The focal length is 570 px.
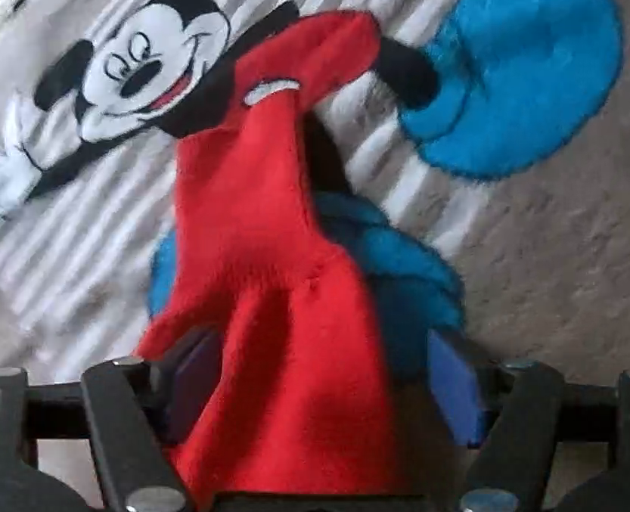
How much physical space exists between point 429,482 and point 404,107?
0.131 m

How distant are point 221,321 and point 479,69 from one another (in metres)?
0.129

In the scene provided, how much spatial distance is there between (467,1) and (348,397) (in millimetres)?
162

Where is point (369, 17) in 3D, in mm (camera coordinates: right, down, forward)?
(24, -104, 231)

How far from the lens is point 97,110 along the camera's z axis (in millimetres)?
302

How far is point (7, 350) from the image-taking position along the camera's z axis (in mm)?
254

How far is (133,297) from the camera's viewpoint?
22.6cm

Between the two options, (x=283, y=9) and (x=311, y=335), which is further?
(x=283, y=9)

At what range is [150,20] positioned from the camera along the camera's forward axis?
31.9 centimetres

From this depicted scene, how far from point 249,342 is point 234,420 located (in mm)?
26

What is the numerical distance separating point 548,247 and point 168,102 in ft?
0.654

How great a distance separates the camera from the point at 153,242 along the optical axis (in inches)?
9.19

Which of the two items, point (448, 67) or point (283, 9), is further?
point (283, 9)

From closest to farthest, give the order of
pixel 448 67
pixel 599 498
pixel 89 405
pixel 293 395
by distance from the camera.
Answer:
pixel 599 498 → pixel 89 405 → pixel 293 395 → pixel 448 67

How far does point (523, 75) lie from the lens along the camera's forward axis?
18.2 centimetres

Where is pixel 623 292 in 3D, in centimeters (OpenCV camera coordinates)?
(8.6, 1.2, 14.1)

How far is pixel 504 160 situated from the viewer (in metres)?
0.174

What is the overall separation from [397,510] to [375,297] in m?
0.116

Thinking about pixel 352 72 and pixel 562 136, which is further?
pixel 352 72

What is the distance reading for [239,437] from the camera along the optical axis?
0.546ft

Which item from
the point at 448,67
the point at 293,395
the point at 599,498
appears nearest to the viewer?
the point at 599,498

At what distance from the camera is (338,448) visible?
14.8 centimetres

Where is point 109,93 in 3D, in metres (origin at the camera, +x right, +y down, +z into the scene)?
(-0.120, -0.093, 0.303)
